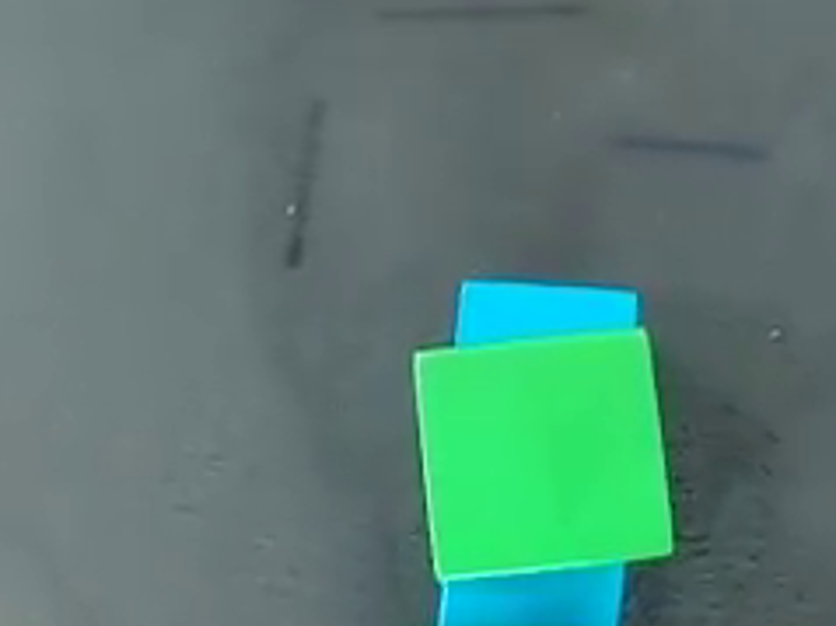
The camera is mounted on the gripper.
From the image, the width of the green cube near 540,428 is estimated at 0.030 meters.
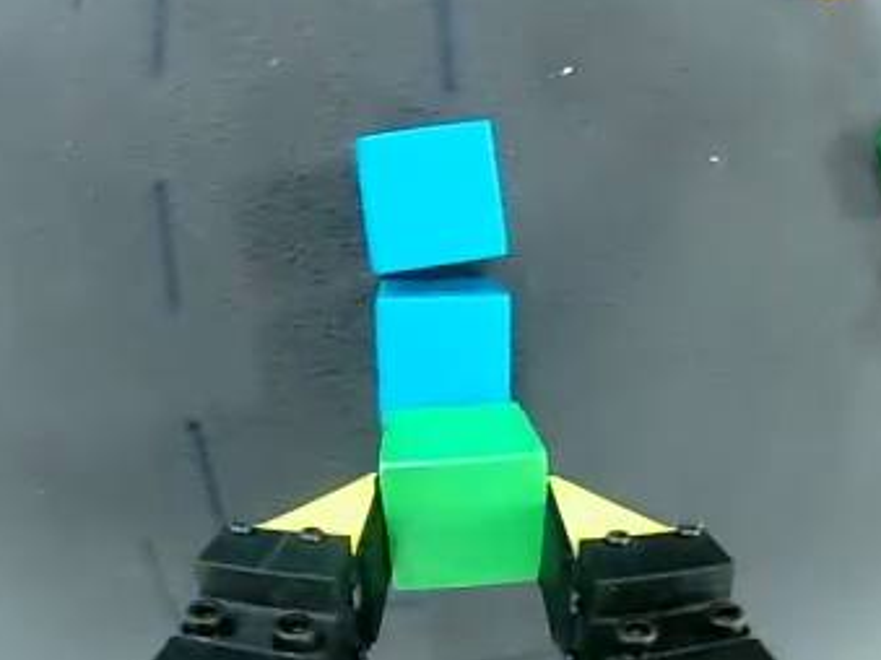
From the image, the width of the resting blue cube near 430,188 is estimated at 0.030 meters.
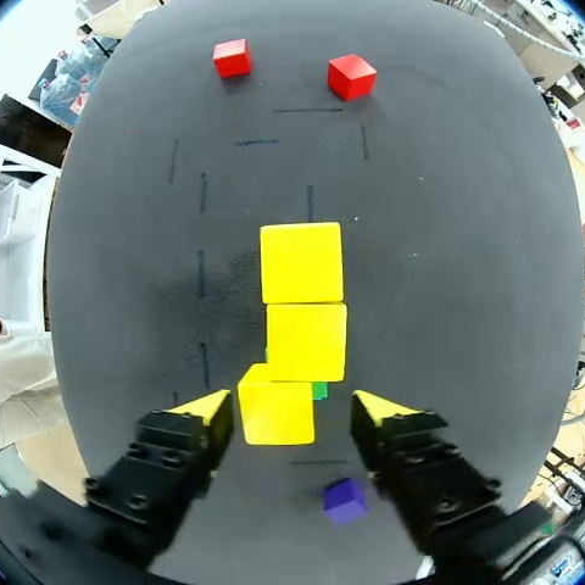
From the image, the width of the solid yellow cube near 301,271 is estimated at 0.030 meters.
